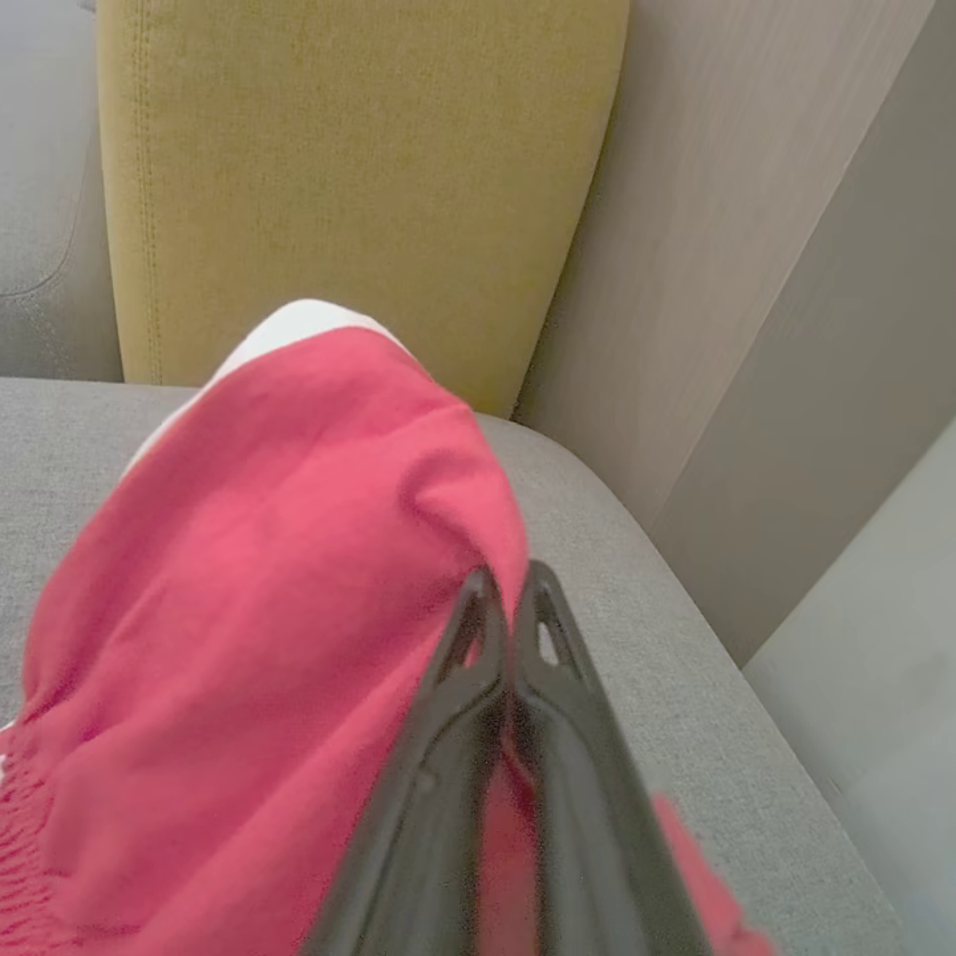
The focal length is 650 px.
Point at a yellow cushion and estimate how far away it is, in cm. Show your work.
Position in the image: (356, 174)
Opposite edges: (106, 209), (583, 209)
Size in pixels = 583 - 106 = 477 px
True size ≈ 30.5 cm
Distance = focal length * true size / size in pixels = 650 * 30.5 / 477 = 41.6 cm
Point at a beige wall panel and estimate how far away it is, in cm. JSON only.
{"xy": [781, 267], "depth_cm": 34.1}
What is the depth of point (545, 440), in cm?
45.5
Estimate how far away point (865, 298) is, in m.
0.362
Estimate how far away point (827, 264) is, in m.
0.338
